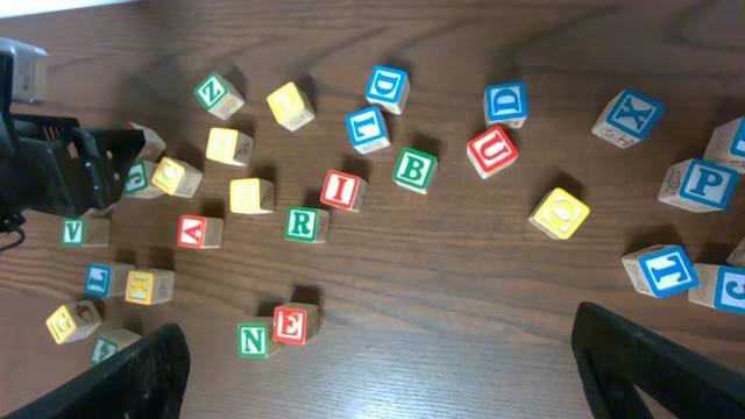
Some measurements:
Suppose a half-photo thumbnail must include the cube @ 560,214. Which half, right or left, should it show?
right
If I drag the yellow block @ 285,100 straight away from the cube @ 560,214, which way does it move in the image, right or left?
left
